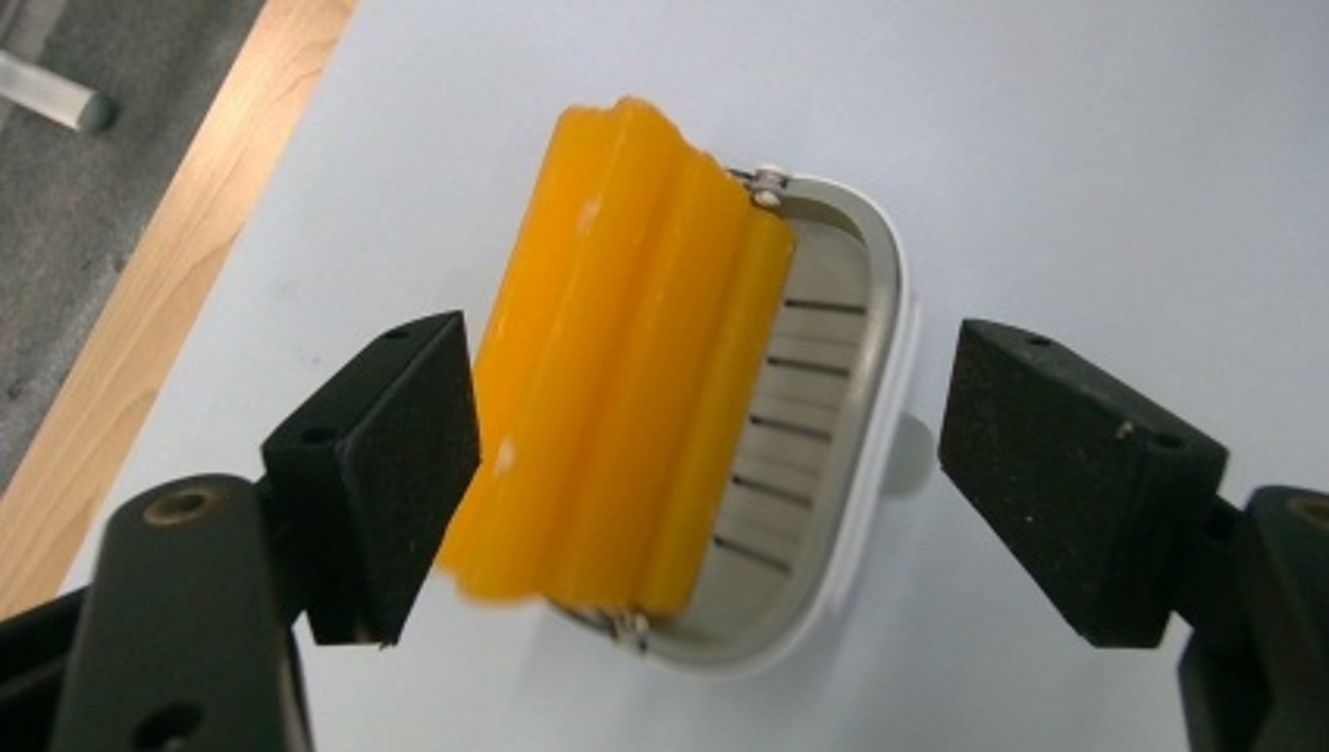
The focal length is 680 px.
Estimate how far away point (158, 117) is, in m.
1.051
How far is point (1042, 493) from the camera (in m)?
0.086
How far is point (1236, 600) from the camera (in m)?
0.067
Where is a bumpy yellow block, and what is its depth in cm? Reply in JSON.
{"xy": [647, 267], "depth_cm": 18.0}
